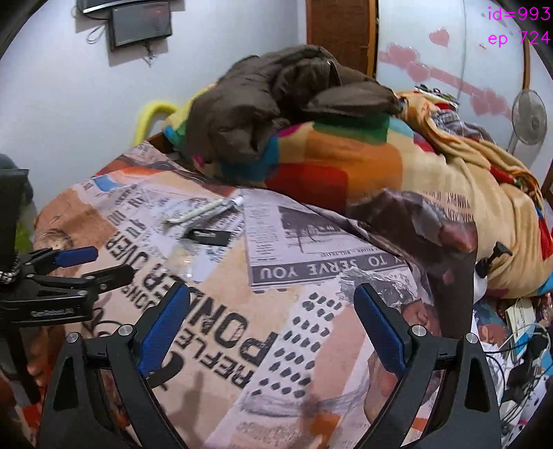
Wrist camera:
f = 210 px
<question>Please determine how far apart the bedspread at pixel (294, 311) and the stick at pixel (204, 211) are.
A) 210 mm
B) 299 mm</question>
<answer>A</answer>
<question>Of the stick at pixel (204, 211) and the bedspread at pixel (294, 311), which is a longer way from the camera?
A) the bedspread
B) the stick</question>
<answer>B</answer>
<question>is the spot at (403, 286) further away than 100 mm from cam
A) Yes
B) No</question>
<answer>A</answer>
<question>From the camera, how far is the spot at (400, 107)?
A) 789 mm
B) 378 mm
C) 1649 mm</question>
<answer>B</answer>
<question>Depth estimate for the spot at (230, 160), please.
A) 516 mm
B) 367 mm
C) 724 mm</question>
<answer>B</answer>
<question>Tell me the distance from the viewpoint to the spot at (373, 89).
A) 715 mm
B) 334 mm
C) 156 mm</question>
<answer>B</answer>
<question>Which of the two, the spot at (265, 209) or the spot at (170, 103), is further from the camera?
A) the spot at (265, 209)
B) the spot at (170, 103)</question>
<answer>B</answer>
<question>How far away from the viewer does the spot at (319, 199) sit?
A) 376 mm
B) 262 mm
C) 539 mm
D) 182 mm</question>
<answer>A</answer>
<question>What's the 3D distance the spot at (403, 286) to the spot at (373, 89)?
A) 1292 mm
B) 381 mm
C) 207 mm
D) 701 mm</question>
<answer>B</answer>
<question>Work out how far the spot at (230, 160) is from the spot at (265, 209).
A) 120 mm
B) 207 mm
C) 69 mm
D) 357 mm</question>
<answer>A</answer>
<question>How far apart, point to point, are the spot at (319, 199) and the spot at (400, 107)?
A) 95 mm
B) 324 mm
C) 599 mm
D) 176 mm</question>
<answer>B</answer>
